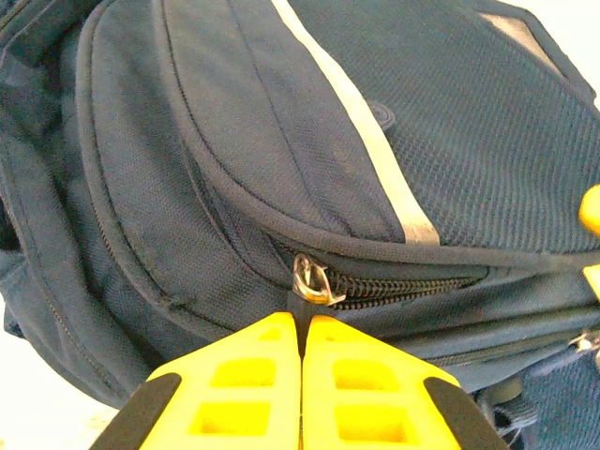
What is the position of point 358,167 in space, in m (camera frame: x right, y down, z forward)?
(0.017, -0.016, 0.103)

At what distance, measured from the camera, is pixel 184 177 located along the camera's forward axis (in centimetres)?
11.6

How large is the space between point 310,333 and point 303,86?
0.255ft

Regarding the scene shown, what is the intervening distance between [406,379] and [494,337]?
69 millimetres

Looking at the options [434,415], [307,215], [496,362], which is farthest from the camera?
[496,362]

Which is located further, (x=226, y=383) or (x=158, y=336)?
(x=158, y=336)

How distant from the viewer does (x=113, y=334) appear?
12.3cm

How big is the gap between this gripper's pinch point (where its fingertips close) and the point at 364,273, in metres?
0.023

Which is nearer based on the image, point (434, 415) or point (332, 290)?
point (434, 415)

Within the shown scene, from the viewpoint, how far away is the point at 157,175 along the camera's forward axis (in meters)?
0.117

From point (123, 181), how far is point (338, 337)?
84 millimetres

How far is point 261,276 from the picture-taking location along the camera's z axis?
10.5 centimetres

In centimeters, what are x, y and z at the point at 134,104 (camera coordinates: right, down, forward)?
(-5.8, -4.2, 12.9)

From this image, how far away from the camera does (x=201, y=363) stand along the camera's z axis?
6.8cm

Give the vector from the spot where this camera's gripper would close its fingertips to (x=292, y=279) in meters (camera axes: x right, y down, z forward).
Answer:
(-0.003, -0.014, 0.007)

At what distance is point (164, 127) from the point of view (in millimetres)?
125

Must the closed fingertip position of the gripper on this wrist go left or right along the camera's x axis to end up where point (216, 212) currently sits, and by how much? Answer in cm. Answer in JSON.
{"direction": "left", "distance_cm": 2.6}

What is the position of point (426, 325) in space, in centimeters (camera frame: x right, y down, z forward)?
(3.9, 3.1, 11.1)

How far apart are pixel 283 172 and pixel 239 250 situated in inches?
1.03

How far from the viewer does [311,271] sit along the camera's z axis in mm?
95

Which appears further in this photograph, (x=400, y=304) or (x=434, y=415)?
(x=400, y=304)

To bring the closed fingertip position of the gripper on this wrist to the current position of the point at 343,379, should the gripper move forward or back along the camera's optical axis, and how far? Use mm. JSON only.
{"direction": "back", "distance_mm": 24}

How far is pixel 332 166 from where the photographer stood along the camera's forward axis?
4.09 inches

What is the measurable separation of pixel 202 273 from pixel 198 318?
13 mm

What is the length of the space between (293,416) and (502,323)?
91 millimetres

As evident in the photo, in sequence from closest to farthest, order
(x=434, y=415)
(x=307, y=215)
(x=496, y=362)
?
(x=434, y=415) → (x=307, y=215) → (x=496, y=362)

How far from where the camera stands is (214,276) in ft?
0.353
